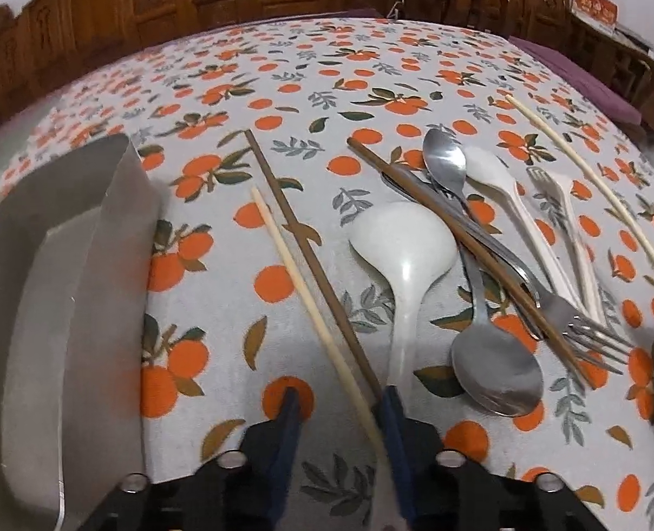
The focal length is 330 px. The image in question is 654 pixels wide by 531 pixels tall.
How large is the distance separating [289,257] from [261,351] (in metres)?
0.051

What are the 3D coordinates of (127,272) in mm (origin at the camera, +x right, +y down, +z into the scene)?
(-96, 0, 139)

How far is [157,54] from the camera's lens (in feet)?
1.419

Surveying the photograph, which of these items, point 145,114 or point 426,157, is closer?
point 426,157

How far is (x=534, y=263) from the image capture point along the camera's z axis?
0.166 metres

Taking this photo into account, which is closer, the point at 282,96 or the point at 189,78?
the point at 282,96

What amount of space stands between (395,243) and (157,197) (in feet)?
0.488

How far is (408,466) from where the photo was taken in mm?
70

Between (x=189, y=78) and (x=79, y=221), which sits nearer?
(x=79, y=221)

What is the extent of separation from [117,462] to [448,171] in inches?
8.91

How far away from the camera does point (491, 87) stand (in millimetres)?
310

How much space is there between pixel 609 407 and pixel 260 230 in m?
0.214

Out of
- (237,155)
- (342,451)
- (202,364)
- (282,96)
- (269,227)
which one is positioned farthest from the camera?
(282,96)

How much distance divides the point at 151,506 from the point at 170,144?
0.258 m

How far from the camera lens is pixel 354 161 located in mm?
214

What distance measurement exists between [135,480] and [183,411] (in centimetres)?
6.4

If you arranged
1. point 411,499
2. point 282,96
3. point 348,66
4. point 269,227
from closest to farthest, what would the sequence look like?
point 411,499 < point 269,227 < point 282,96 < point 348,66

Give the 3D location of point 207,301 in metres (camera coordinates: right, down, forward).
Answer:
(-0.059, 0.016, 0.155)

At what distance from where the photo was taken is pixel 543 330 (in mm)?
139

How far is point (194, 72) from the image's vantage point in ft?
1.118

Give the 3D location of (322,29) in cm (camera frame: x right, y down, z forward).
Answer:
(-1.1, -37.4, 42.7)

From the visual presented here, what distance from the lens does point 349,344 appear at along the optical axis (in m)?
0.141

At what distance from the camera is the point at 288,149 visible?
22.4 centimetres
